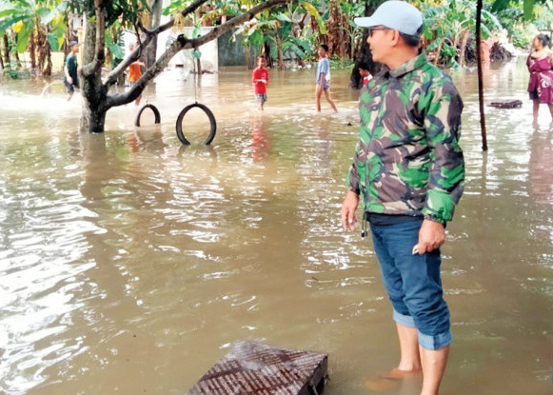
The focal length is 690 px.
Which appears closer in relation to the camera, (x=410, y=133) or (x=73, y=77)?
(x=410, y=133)

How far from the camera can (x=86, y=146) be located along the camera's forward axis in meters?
11.7

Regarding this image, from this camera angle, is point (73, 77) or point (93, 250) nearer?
point (93, 250)

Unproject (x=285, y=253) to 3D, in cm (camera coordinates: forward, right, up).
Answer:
(588, 7, -48)

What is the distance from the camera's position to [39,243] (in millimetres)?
6205

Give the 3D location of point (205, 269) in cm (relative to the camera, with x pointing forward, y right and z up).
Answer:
(551, -57, -58)

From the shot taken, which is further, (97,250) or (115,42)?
(115,42)

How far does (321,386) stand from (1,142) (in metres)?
10.1

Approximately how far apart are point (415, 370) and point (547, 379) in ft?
2.31

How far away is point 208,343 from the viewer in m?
4.23

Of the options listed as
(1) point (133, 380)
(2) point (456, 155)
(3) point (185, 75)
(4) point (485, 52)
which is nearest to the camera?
(2) point (456, 155)

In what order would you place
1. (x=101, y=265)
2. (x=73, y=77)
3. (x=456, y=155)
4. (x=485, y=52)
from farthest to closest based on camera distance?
(x=485, y=52)
(x=73, y=77)
(x=101, y=265)
(x=456, y=155)

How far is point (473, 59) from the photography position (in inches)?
1448

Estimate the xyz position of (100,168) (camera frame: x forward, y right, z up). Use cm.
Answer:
(962, -248, 40)

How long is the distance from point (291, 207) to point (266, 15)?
9320 mm

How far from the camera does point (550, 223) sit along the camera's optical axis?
6.55m

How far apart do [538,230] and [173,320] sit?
3582 mm

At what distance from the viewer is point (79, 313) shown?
15.4 ft

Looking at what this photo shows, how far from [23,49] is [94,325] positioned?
13633mm

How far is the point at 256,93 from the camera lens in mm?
16372

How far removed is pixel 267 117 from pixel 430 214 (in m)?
12.6

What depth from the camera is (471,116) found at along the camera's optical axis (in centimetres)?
1470

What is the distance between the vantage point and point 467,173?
29.0ft
